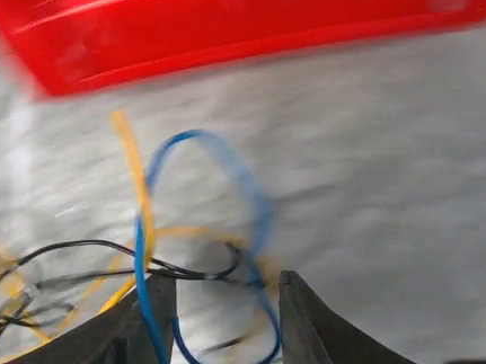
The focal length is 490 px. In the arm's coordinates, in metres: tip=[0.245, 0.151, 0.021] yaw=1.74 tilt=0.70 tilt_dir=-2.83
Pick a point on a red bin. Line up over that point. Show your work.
Red bin: pixel (107, 17)
Going straight down, the gripper lands at: (232, 266)
Offset right in the image ≈ -0.022 m
Offset up in the image ≈ 0.070 m
Image right, in the arm's axes = (cos(yaw), sin(yaw)) = (cos(1.74), sin(1.74)) = (-0.168, 0.986)
Image up, in the arm's axes = (-sin(yaw), cos(yaw)) = (-0.986, -0.168)
Move = offset right × image right + offset up × image up = -0.022 × (-0.168, 0.986) + 0.070 × (-0.986, -0.168) = (-0.065, -0.033) m
Goal = tip + move = (0.245, 0.151) + (-0.065, -0.033) = (0.180, 0.118) m
Distance to move = √((-0.065)² + (-0.033)²) = 0.073 m
Already lined up (within 0.02 m)? 0.073 ≥ 0.02, so no
